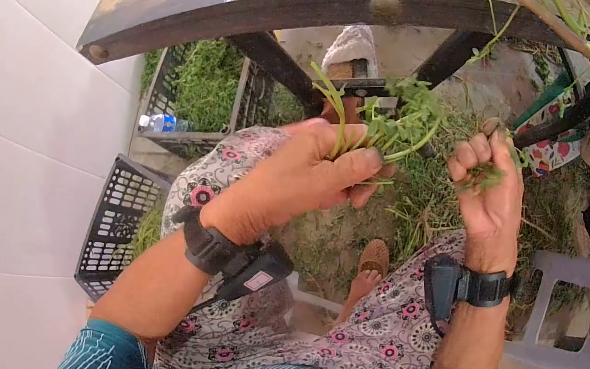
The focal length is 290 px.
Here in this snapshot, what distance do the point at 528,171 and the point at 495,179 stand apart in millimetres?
852

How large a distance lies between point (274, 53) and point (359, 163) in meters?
0.291

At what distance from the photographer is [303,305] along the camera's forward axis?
0.857m

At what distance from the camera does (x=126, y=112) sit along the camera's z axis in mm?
1113

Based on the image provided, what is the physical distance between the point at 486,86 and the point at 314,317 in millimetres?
1041

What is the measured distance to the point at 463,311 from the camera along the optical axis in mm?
244

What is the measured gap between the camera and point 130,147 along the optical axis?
3.773ft

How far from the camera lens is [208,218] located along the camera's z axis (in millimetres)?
204

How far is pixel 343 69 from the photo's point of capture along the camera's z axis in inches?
21.87

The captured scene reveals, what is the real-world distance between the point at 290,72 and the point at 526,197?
905 mm

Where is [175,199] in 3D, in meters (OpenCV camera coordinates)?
(-0.114, 0.016, 0.260)

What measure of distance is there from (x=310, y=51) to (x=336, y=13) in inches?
36.86

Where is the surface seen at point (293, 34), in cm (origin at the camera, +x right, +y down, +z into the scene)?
(-0.4, -61.6, 107.2)

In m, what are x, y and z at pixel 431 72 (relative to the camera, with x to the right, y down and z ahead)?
(0.233, -0.184, 0.420)

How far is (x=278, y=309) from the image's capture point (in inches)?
13.77

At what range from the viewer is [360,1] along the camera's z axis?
0.204 m

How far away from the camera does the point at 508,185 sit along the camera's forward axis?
0.687ft

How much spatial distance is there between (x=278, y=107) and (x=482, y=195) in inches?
33.04
